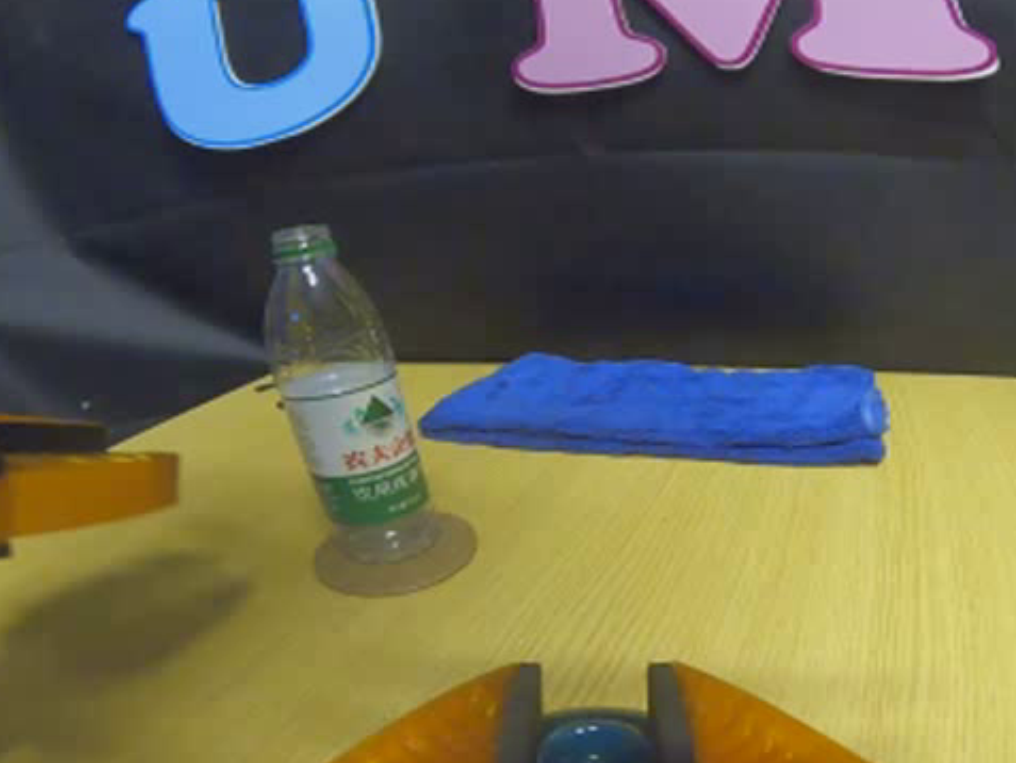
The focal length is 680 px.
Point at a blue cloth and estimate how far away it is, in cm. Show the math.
Location: (554, 403)
Endpoints: (440, 401), (885, 417)
Span in the image = √((885 - 440)² + (417 - 401)²) = 445 px
Physical span ≈ 36.1 cm
Distance = focal length · physical span / span in the image = 680 · 36.1 / 445 = 55.2 cm
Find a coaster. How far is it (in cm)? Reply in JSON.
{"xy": [346, 574], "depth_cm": 36.9}
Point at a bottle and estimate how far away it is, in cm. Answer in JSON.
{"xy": [326, 339], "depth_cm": 31.2}
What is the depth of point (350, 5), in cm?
47.4
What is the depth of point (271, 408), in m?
0.65
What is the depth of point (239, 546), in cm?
40.5
